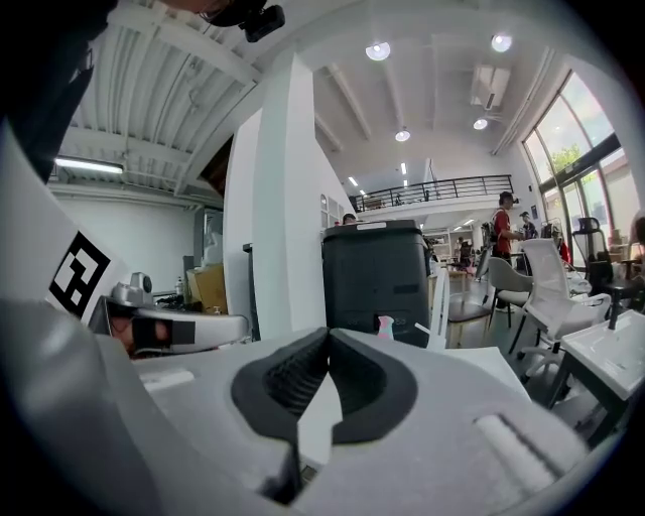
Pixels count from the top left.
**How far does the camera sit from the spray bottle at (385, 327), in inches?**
~17.9 in

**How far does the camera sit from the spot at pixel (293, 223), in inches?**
~22.7 in

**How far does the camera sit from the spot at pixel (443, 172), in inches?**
~176.8 in

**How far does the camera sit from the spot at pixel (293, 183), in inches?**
~23.0 in

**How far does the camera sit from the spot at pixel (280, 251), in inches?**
~21.4 in

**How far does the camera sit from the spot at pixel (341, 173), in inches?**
~241.7 in

